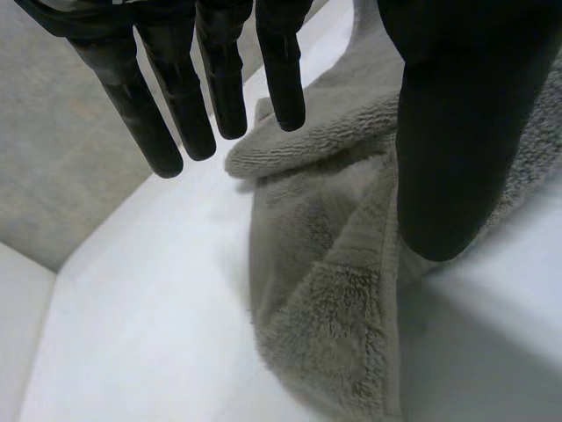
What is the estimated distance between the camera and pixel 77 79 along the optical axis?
55.6 centimetres

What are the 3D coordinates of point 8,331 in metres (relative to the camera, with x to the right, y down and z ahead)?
(-0.338, 0.146, 0.422)

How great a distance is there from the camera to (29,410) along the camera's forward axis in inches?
13.20

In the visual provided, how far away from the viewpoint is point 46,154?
1.867 feet

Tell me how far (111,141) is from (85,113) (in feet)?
0.188

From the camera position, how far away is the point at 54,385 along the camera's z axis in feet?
1.094

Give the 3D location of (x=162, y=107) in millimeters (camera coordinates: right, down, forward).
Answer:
(-215, -192, 620)

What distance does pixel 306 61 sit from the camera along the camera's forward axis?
21.32 inches

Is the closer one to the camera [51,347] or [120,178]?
[51,347]

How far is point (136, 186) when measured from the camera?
2.111 ft

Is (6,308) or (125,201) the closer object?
(6,308)

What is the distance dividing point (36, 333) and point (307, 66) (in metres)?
0.529

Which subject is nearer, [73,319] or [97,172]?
[73,319]

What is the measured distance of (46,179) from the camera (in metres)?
0.580

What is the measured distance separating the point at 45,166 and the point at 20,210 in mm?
87

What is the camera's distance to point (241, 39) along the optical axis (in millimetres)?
645

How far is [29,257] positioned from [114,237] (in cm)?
19.9

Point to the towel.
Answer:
(334, 291)
